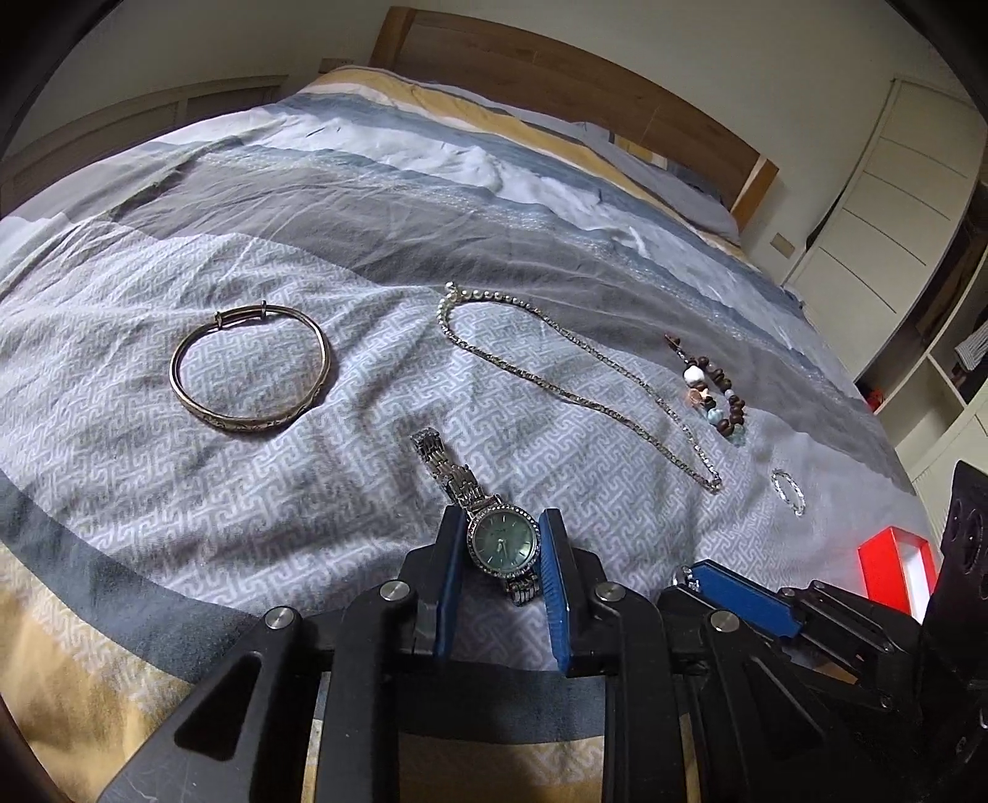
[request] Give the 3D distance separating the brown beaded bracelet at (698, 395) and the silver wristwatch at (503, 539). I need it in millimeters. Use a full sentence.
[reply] Measured in 3D, the distance from the brown beaded bracelet at (698, 395) to the silver wristwatch at (503, 539) is 183 mm.
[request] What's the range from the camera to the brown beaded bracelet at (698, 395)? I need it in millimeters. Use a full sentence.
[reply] The brown beaded bracelet at (698, 395) lies at roughly 230 mm from the camera.
